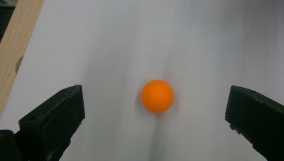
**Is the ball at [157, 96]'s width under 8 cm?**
yes

